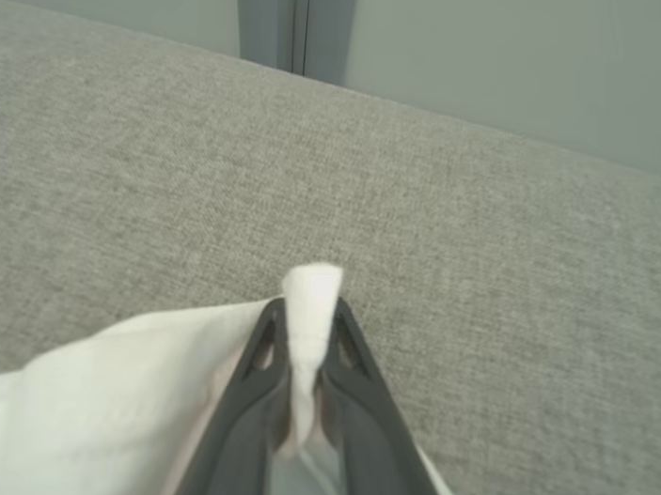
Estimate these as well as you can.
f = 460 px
Along the viewing direction, how far away is the spot at 441,265 (millimeters)? Digits only.
124
Say which is more distant from the camera: the spot at 333,129 or the spot at 55,171.
spot at 333,129
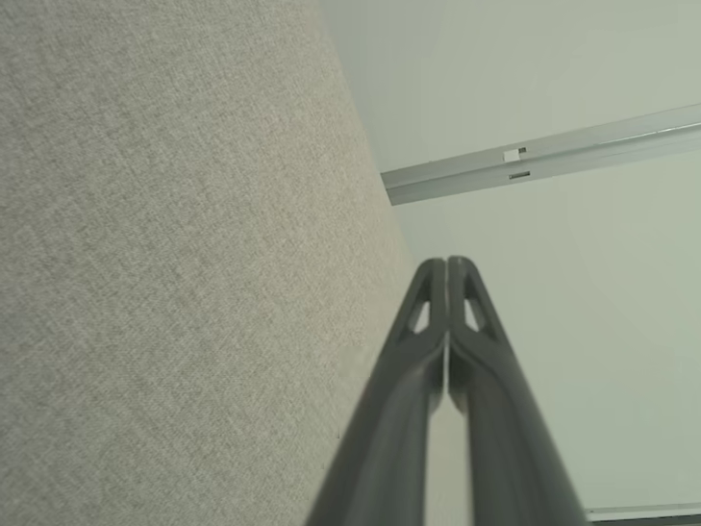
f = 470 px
Along the viewing direction, how far away is the spot at 671,359 (millimeters)? Digits only.
770
Say which is more distant from the camera: the spot at 173,8 or the spot at 62,122.
spot at 173,8
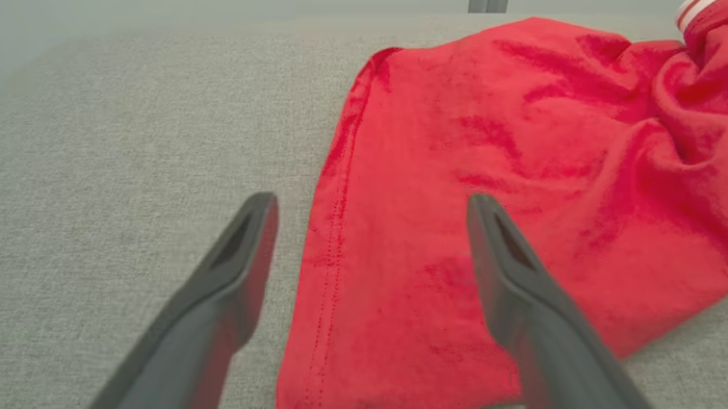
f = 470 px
Along the viewing direction, how far away is the spot at 717,112 (millimeters)? Digits only.
240
Say which is more distant from the camera: the spot at 625,46 or the spot at 397,406.
spot at 625,46
